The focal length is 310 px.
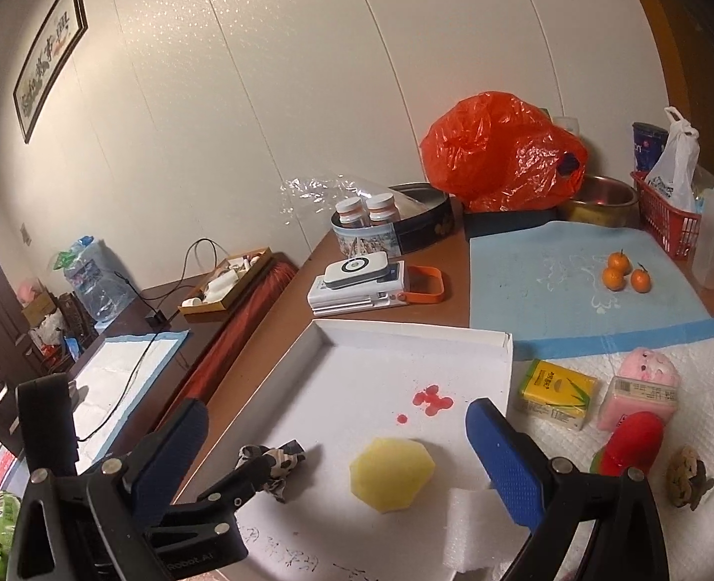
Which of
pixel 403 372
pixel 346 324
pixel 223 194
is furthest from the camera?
pixel 223 194

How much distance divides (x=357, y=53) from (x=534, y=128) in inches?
17.56

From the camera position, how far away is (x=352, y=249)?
23.26 inches

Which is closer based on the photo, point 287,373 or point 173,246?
point 287,373

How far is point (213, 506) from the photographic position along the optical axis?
4.31 inches

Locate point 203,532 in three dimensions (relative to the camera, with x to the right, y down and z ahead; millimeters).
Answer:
(-64, 102, 88)

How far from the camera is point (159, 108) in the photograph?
0.737 meters

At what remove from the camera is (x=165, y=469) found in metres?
0.066

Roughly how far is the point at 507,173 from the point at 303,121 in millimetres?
520

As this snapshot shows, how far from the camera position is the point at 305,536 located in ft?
0.652

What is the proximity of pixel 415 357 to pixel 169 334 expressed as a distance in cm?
71.4

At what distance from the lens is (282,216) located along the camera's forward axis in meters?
0.901

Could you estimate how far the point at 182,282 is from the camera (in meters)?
1.086

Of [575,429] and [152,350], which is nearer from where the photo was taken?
[575,429]

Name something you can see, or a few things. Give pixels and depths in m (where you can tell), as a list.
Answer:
- cloth [285,460]: 0.245 m
- red plush toy [632,445]
- red basket [664,217]
- tissue pack [557,395]: 0.218 m
- pink pack [637,404]
- orange plastic bag [499,152]: 0.447 m

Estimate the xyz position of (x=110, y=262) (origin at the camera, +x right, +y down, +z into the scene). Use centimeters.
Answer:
(-130.4, -17.2, 125.1)

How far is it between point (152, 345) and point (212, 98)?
74.2 cm

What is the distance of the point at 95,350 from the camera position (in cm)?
86.3
